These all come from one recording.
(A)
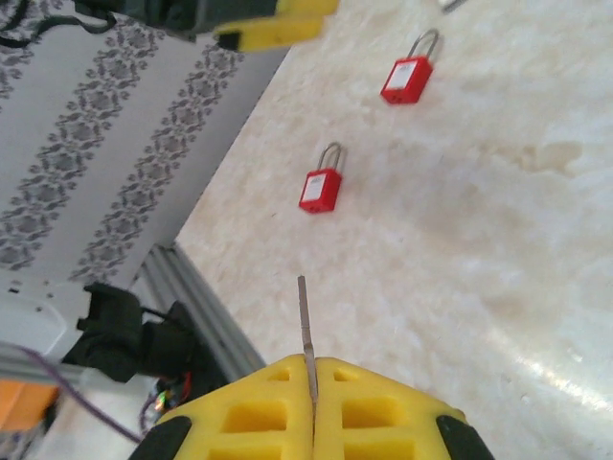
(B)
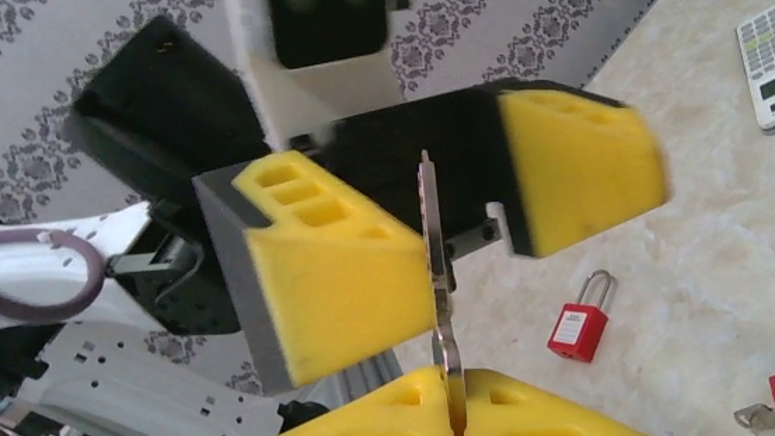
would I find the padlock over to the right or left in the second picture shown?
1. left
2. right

2. right

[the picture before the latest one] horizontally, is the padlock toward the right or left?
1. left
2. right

2. right

